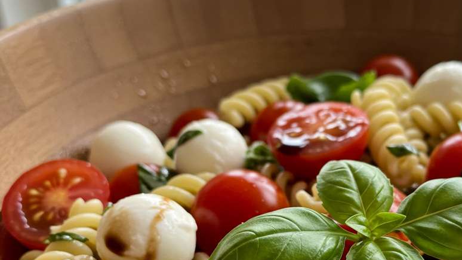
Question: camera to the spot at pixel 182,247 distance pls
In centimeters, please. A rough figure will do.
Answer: Estimated at 24 centimeters.

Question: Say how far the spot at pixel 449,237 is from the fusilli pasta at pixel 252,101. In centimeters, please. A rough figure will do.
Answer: roughly 12 centimeters

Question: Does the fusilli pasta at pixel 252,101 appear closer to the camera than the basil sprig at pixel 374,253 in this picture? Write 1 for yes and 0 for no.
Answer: 0

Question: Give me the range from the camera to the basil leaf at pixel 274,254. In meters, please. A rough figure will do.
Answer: Approximately 0.21 meters.

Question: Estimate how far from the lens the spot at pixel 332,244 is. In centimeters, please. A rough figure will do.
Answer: The depth is 22 centimeters.

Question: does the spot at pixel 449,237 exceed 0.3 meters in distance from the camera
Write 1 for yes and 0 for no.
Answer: 0

